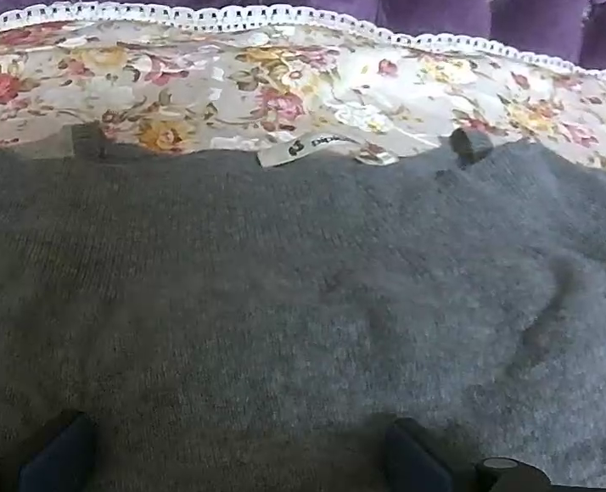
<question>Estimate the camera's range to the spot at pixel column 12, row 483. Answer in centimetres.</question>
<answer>9.1</answer>
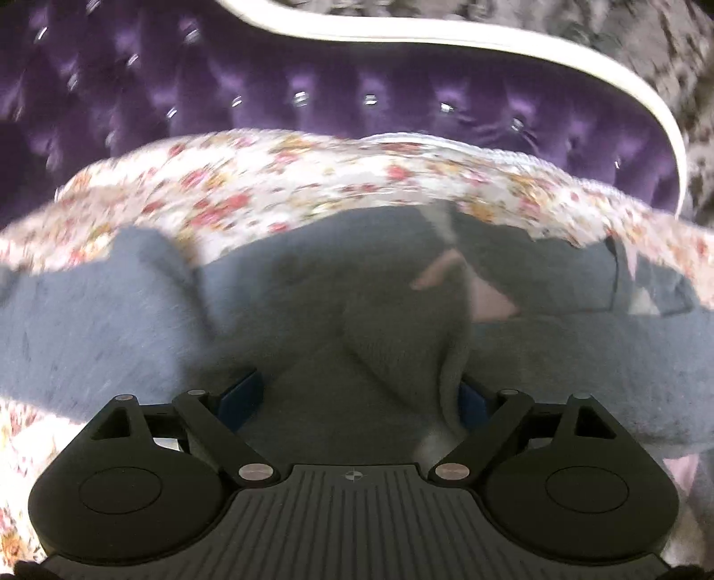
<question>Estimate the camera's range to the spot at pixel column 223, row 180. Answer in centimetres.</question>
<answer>27.6</answer>
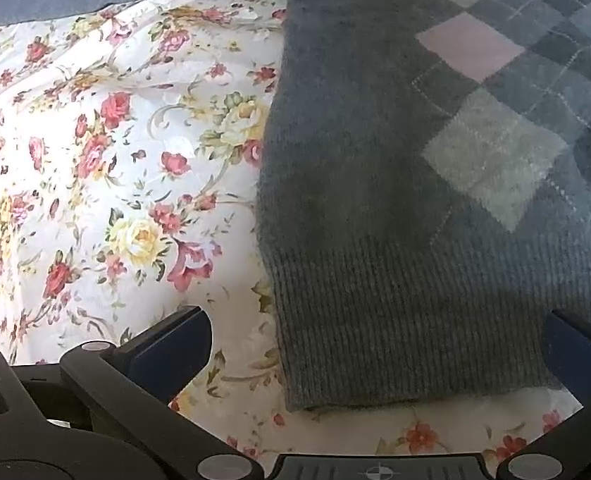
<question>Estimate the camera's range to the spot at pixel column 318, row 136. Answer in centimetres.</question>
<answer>22.4</answer>
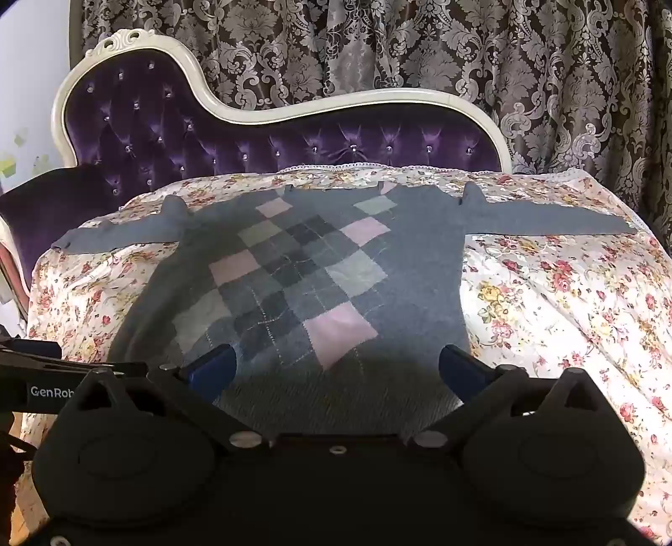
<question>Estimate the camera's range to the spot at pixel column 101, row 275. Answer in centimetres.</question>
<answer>37.6</answer>
